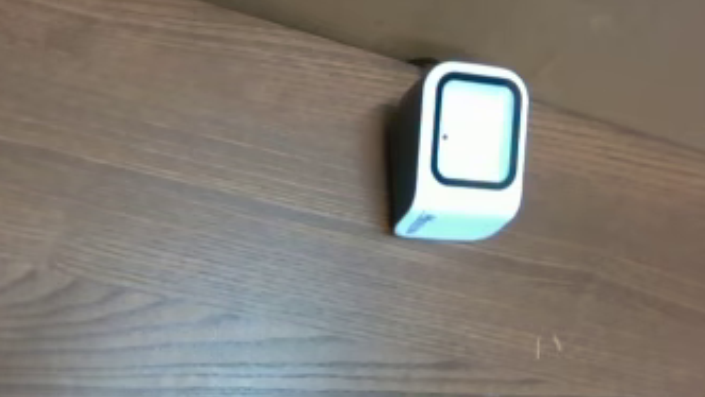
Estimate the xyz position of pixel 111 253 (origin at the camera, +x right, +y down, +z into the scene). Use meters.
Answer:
(-0.175, 0.040, 0.481)

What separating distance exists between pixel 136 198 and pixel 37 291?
0.099 m

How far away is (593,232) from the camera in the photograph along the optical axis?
651 millimetres

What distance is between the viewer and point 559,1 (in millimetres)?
559

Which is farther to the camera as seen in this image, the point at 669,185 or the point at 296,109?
the point at 669,185

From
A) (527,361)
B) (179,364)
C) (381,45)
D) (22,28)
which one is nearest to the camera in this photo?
(179,364)

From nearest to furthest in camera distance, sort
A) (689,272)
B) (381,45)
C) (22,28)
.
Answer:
1. (22,28)
2. (381,45)
3. (689,272)

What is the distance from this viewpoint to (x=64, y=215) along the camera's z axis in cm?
47.7

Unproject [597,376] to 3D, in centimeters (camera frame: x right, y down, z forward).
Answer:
(20.3, 15.1, 60.0)

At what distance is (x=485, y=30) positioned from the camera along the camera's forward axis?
59.9 cm

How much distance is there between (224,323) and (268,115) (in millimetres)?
177

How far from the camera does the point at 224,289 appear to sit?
50.3cm

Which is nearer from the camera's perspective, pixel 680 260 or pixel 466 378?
pixel 466 378

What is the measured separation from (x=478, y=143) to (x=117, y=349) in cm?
30.6

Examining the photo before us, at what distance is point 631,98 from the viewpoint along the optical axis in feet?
2.185

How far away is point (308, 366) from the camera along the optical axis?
1.668 ft

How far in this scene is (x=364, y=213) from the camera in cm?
57.0

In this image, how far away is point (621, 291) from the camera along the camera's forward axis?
639 millimetres

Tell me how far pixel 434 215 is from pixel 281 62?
7.28 inches

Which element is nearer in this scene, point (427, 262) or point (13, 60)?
point (13, 60)

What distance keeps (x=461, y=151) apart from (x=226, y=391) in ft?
0.815

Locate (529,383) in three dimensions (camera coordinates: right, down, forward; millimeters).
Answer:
(142, 151, 574)

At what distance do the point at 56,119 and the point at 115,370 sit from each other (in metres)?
0.193
